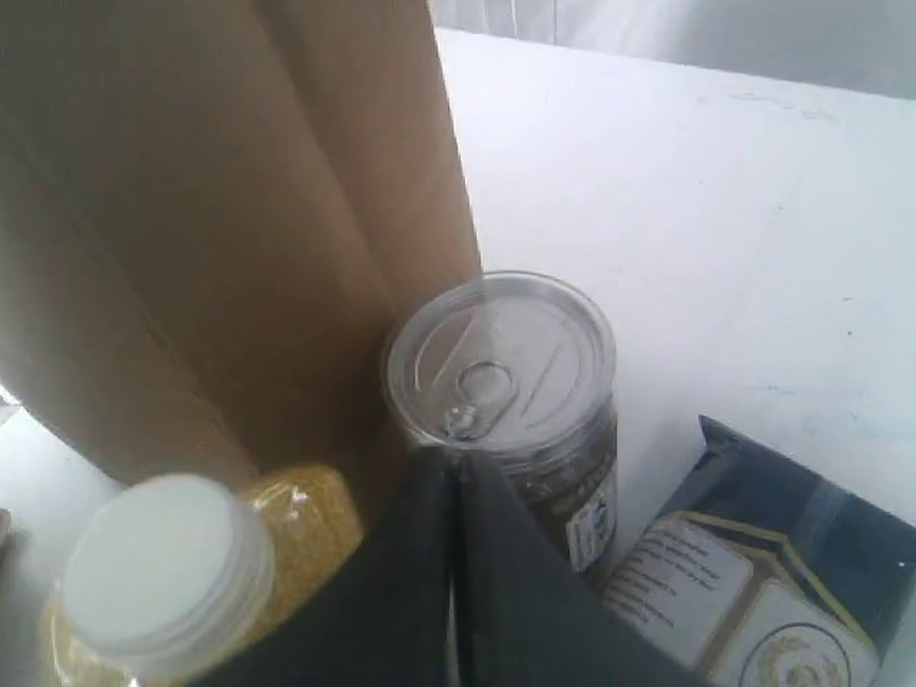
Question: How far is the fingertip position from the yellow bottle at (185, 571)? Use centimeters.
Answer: 6.5

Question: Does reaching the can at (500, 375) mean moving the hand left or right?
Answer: right

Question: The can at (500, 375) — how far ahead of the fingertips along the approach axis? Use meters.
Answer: 0.099

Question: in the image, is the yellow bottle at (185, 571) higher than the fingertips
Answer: no

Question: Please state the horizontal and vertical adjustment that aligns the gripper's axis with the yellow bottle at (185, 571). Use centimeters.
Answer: left: 5.5; down: 2.9

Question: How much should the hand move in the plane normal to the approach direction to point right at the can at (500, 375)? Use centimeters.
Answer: right: 1.5; down: 2.4

